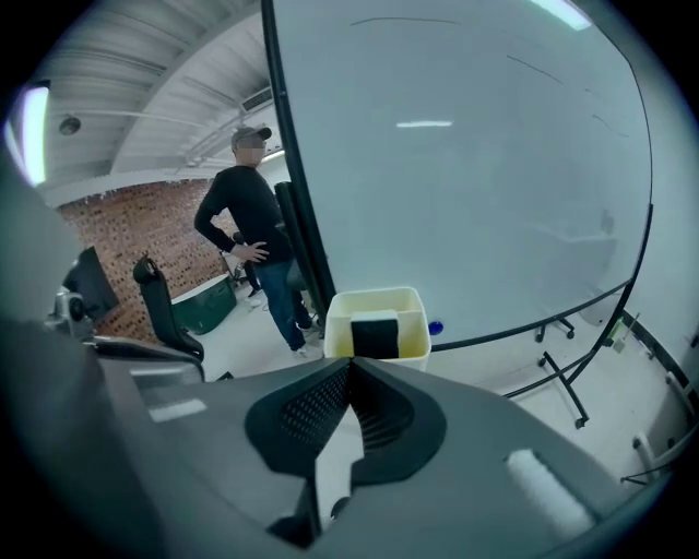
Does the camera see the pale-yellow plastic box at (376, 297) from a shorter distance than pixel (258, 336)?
Yes.
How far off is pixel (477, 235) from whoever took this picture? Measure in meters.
0.165 meters.
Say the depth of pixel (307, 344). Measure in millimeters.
1268 millimeters.
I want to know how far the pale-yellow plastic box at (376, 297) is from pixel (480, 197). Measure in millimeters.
176 millimeters.
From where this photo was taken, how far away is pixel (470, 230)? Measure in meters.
0.165 meters.
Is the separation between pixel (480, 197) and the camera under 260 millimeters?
Yes.
